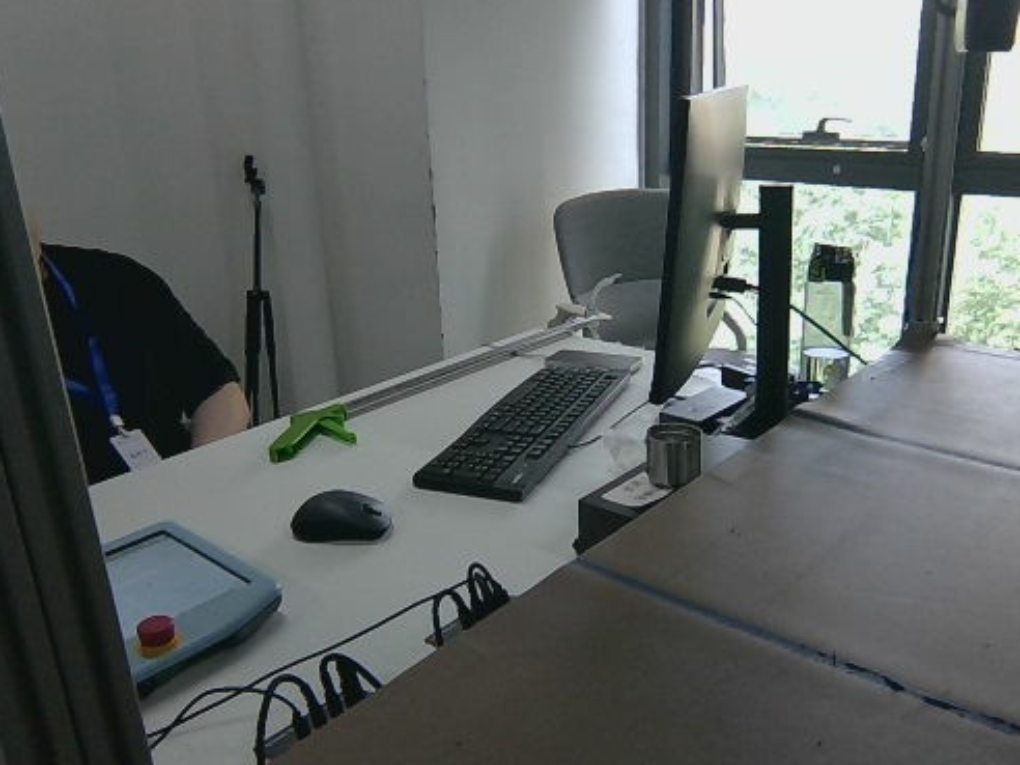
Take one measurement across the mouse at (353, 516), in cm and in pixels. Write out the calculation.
Real size ≈ 10.4 cm
Opposite edges: (293, 516), (390, 516)
Apparent size = 390 − 293 = 97 px
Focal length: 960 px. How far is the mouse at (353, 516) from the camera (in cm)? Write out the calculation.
Depth = focal length × real size / apparent size = 960 × 10.4 / 97 = 102.9 cm
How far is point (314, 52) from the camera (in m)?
2.337
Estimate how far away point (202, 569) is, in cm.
93.3
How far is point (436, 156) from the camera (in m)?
2.237
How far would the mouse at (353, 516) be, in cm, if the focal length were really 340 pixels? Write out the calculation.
Depth = focal length × real size / apparent size = 340 × 10.4 / 97 = 36.5 cm
